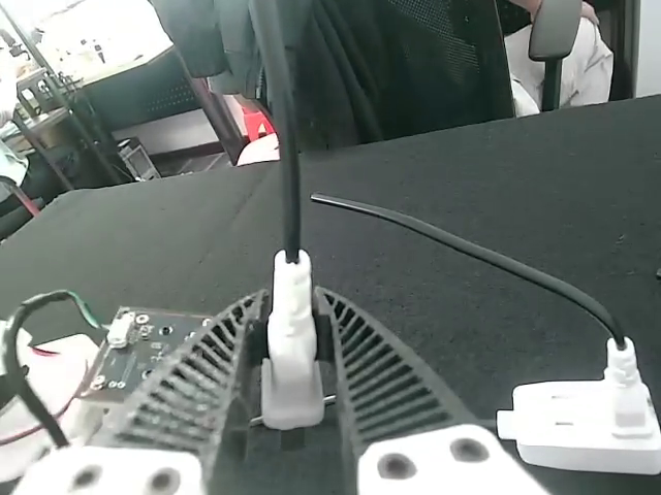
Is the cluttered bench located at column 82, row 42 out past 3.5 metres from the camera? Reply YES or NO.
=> NO
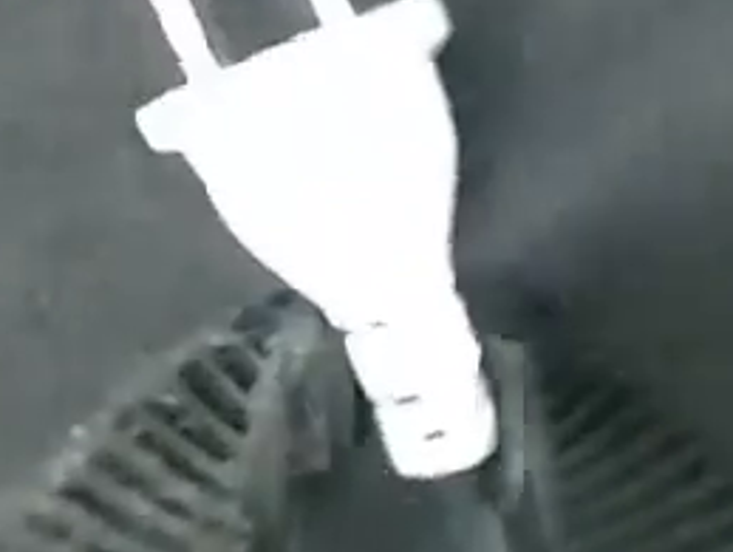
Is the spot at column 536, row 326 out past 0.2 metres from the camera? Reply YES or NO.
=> NO
